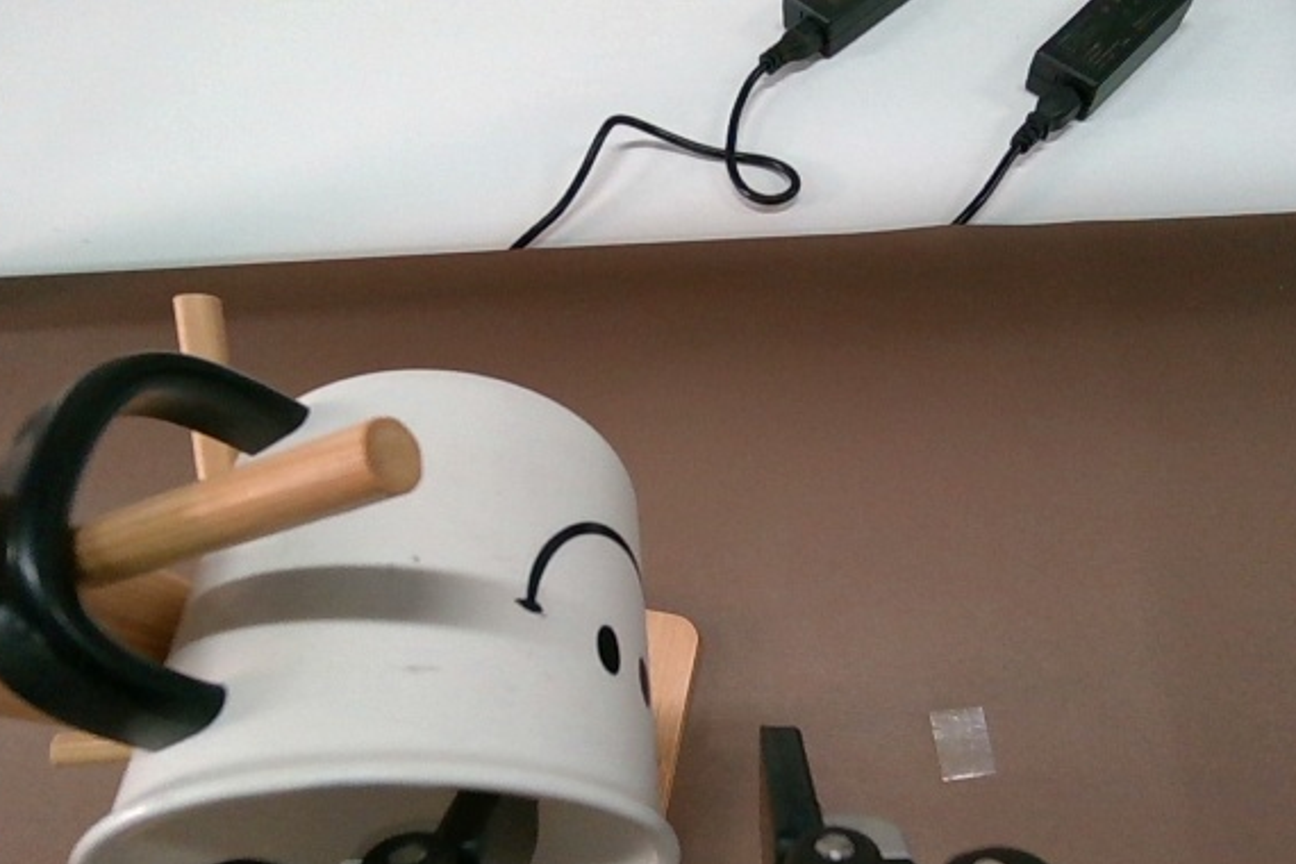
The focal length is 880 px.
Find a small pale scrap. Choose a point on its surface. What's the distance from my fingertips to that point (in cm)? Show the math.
Where the fingertips would meet: at (645, 777), depth ≈ 16.4 cm
Small pale scrap: at (962, 742), depth ≈ 39.4 cm
Ahead = object depth - fingertip depth = 39.4 - 16.4 = 23.0 cm
Right of the fingertips ≈ 12.8 cm
Down from the fingertips ≈ 7.1 cm
Distance = √(ahead² + right² + down²) = √(23.0² + 12.8² + 7.1²) = 27.3 cm
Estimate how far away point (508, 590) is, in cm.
14.5
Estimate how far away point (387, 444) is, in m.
0.102
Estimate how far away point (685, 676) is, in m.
0.407
